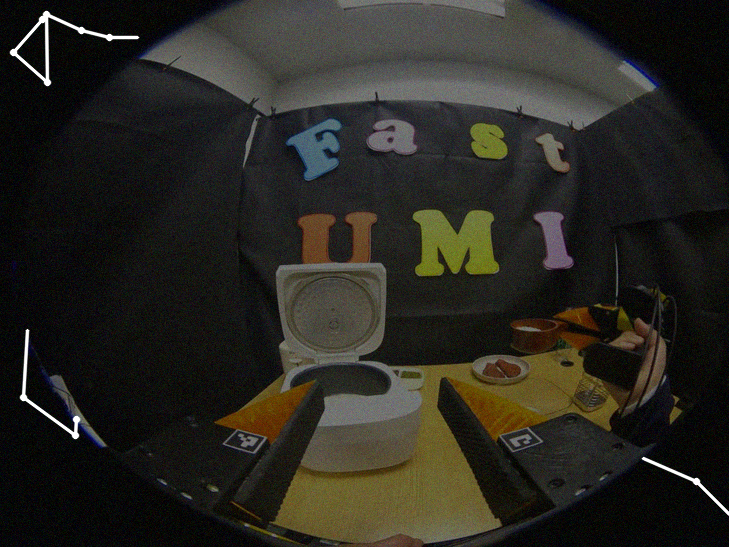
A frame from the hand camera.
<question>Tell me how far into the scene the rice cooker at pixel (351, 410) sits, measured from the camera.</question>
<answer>~28.5 cm</answer>
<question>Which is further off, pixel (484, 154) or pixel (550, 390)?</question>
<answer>pixel (484, 154)</answer>
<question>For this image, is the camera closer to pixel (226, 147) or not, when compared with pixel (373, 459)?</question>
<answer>no</answer>
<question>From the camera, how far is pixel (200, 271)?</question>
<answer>~76.8 cm</answer>
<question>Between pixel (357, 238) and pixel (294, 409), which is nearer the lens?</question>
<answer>pixel (294, 409)</answer>
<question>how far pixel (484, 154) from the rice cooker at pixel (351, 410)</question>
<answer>~118.3 cm</answer>
